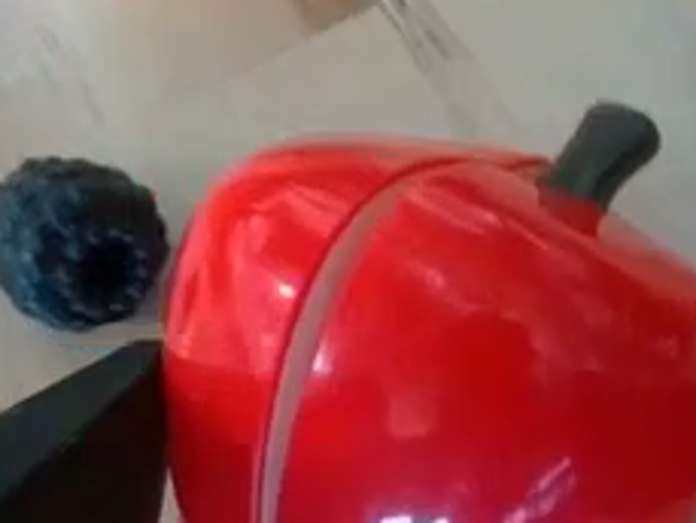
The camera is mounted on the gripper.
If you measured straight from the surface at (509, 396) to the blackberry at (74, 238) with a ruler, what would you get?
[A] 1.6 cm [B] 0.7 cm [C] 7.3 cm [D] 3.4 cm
C
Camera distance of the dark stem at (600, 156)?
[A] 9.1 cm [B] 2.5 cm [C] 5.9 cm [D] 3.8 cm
A
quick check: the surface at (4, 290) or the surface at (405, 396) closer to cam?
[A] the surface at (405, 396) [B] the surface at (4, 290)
A
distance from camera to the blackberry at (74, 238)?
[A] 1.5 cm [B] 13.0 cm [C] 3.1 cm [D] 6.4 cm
B
